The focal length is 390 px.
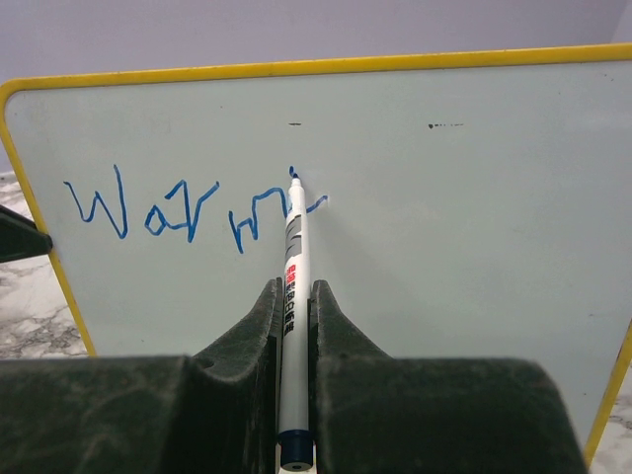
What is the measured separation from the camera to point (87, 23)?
50.4 cm

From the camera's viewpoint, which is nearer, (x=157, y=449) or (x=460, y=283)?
(x=157, y=449)

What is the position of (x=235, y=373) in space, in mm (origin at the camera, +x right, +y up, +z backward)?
(-15, -23, -67)

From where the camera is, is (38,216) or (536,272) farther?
(38,216)

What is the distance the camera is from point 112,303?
0.25 metres

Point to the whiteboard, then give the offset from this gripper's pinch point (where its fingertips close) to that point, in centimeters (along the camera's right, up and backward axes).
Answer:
[464, 247], offset (7.9, 1.6, -4.5)

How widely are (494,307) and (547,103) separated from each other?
0.10 m

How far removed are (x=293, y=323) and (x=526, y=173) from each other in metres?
0.13

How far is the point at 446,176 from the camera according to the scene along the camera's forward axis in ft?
0.59

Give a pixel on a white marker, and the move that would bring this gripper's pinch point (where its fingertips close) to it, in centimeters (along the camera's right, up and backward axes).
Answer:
(293, 252), offset (-0.4, 1.5, 0.0)

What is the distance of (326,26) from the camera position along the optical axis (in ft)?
1.67

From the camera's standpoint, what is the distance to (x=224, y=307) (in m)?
0.24

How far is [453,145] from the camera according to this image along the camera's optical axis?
0.573 ft

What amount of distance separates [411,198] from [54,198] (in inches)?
8.07

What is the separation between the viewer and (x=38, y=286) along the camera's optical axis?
481 millimetres

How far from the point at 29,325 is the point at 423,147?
1.600ft

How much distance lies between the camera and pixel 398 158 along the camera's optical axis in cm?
18.2

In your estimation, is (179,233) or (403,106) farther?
(179,233)

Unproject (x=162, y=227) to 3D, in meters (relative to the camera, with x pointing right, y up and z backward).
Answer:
(-0.090, 0.007, -0.222)
